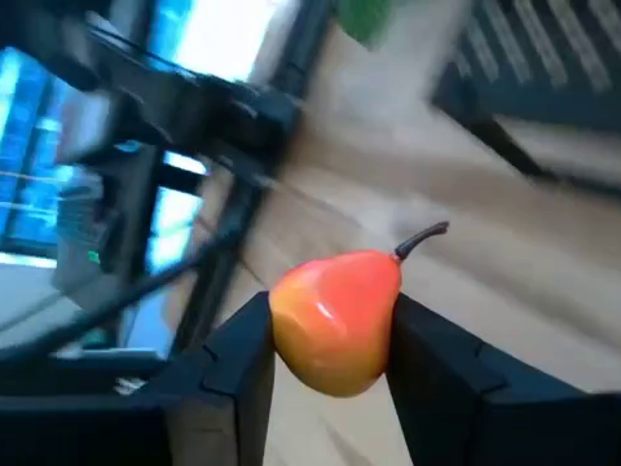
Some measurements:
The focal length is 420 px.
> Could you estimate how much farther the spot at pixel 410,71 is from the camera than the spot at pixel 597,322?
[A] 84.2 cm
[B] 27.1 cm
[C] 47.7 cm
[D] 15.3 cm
D
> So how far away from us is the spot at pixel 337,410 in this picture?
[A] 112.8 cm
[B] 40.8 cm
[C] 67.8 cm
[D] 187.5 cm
B
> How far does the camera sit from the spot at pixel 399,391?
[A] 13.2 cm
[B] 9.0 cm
B
